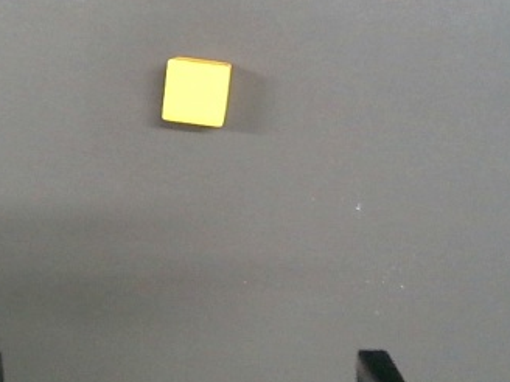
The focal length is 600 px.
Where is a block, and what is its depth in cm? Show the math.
Pixel: (195, 98)
Edges: (192, 123), (200, 59)
Apparent span = sqrt((200 - 192)**2 + (123 - 59)**2) = 64 px
Actual span ~ 5.2 cm
Depth = focal length * actual span / apparent span = 600 * 5.2 / 64 = 48.8 cm
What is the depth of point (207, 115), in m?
0.497
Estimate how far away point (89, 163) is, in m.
0.556
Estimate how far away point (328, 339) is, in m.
0.575
